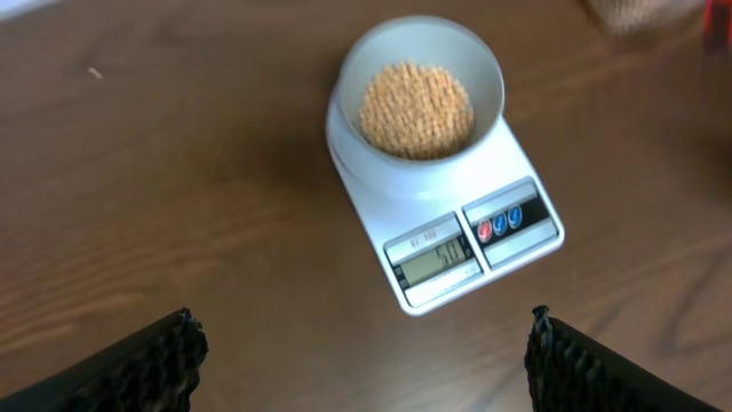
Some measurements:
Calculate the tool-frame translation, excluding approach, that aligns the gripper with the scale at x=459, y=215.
right by 75 millimetres, down by 72 millimetres
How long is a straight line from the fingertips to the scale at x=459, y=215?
230 millimetres
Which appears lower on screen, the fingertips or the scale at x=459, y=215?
the fingertips
